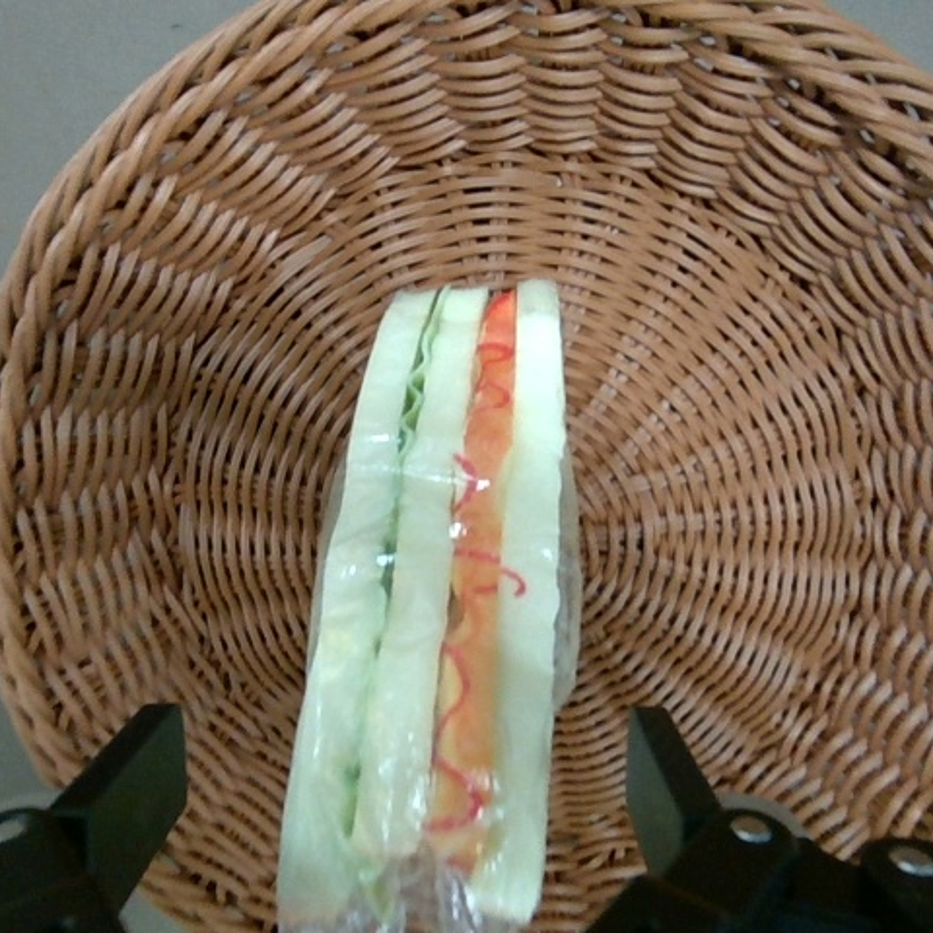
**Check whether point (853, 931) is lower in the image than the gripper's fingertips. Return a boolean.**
True.

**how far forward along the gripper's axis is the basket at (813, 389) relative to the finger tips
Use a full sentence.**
The axial distance from the jaws to the basket at (813, 389) is 2.7 inches.

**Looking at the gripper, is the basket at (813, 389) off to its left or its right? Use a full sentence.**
Measured against the claw, the basket at (813, 389) lies right.

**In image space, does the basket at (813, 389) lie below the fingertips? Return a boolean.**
False.

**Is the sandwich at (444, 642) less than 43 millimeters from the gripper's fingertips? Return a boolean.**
true

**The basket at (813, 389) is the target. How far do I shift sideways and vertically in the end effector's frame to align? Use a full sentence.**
To line the gripper up with the basket at (813, 389) in its own frame, it should move 4.5 inches to the right and 2.7 inches up.

